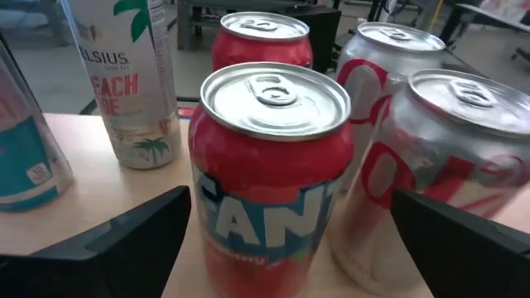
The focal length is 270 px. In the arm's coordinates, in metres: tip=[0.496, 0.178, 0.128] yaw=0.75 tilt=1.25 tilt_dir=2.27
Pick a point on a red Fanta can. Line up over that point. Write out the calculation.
Red Fanta can: pixel (269, 173)
Going straight down, the gripper lands at: (292, 198)
Gap right in the image ≈ -0.012 m
Gap up in the image ≈ -0.012 m (measured parallel to the ground, though from here the point appears above the landing spot)
Image right, in the arm's axes = (cos(yaw), sin(yaw)) = (cos(0.75), sin(0.75)) = (0.732, 0.682)
Image up, in the arm's axes = (-sin(yaw), cos(yaw)) = (-0.682, 0.732)
Move = gap right × image right + gap up × image up = -0.012 × (0.732, 0.682) + (-0.012) × (-0.682, 0.732) = (-0.001, -0.017) m
Goal = tip + move = (0.496, 0.178) + (-0.001, -0.017) = (0.495, 0.161) m
Length of the move = √((-0.001)² + (-0.017)²) = 0.017 m
Lined up to begin with (within 0.02 m)? 0.017 < 0.02, so yes
